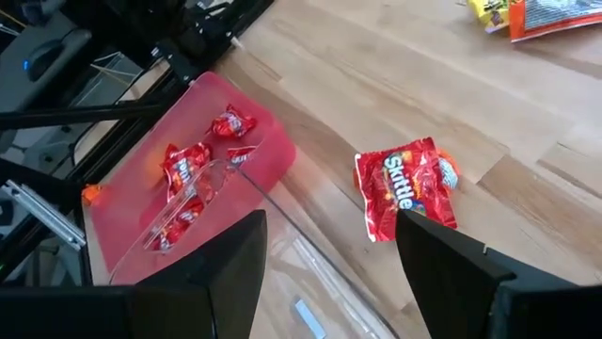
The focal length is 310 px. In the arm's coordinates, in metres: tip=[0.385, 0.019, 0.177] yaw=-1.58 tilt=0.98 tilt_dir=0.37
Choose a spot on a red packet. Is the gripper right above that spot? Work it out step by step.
Red packet: pixel (404, 189)
Going straight down, the gripper lands at: (430, 291)
Offset right in the image: about -0.001 m
Offset up in the image: about 0.077 m
Image right, in the arm's axes = (cos(yaw), sin(yaw)) = (cos(-1.58), sin(-1.58)) = (-0.009, -1.000)
Image up, in the arm's axes = (-sin(yaw), cos(yaw)) = (1.000, -0.009)
Move = offset right * image right + offset up * image up = -0.001 * (-0.009, -1.000) + 0.077 * (1.000, -0.009) = (0.077, 0.000) m
Target = tip + move = (0.385, 0.019) + (0.077, 0.000) = (0.462, 0.019) m
Distance to move = sqrt(0.077^2 + 0.000^2) = 0.077 m
Lined up (within 0.02 m)? 0.077 >= 0.02, so no
